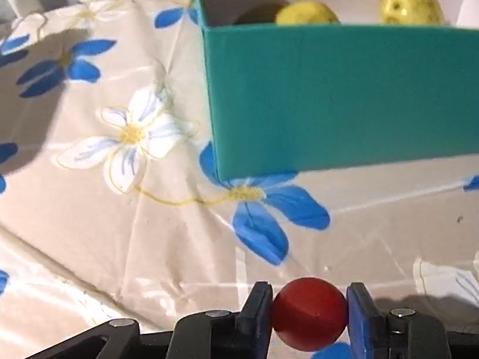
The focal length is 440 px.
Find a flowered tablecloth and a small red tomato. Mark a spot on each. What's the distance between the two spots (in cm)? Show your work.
Flowered tablecloth: pixel (364, 223), depth ≈ 26.9 cm
Small red tomato: pixel (309, 321), depth ≈ 13.0 cm
Offset across the image ≈ 4.0 cm
Depth offset = 26.9 − 13.0 = 13.9 cm
Distance = √(offset across the image² + depth offset²) = √(4.0² + 13.9²) = 14.5 cm
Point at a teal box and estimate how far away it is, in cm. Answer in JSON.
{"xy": [388, 100], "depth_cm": 25.9}
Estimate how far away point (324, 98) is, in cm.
24.8
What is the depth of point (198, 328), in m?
0.092
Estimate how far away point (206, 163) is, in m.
0.292
